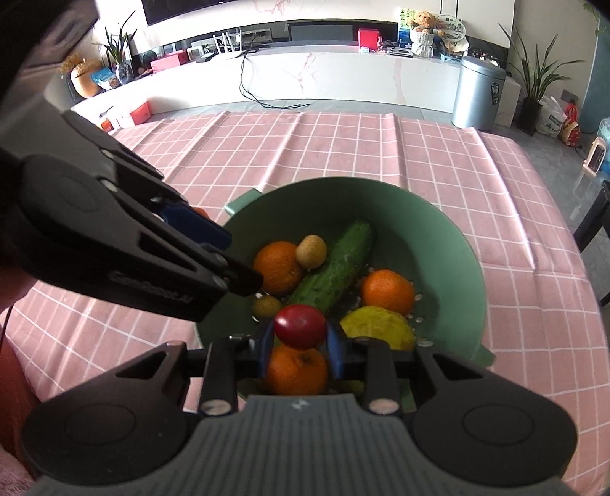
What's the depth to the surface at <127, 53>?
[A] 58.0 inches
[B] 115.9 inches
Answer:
A
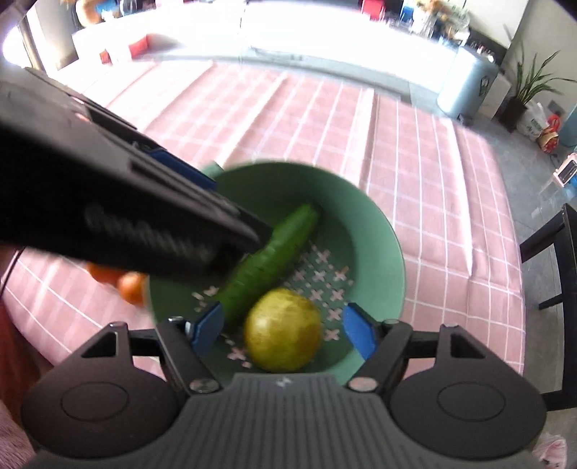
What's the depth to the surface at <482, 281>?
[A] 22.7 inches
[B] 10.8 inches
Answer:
B
